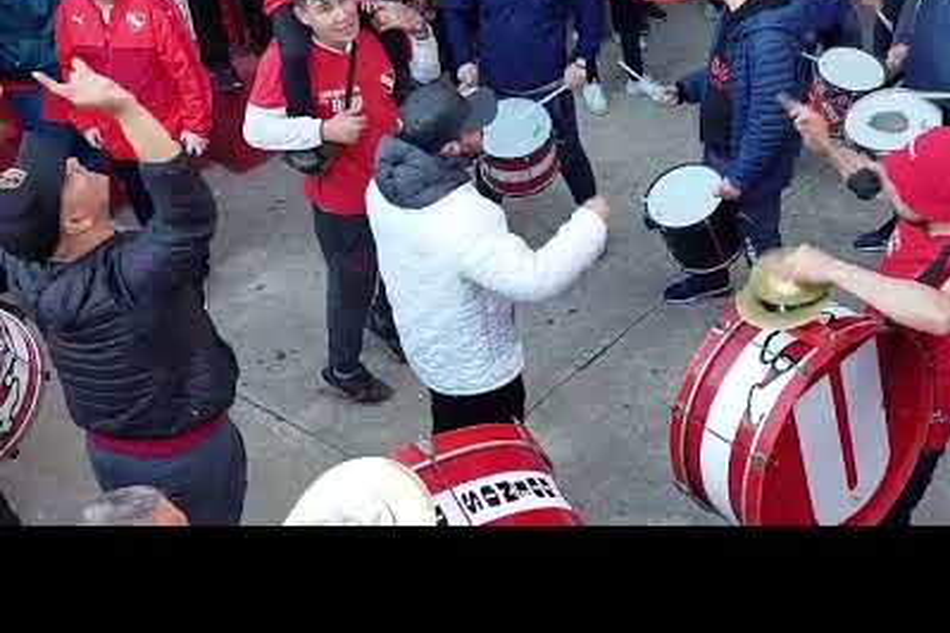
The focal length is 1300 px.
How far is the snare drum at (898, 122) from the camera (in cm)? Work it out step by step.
Edge pixels: (845, 140), (928, 99)
True span ≈ 36.2 cm
Span in the image = √((928 − 845)² + (140 − 99)²) = 93 px
Depth = focal length × true span / span in the image = 1300 × 36.2 / 93 = 506.0 cm
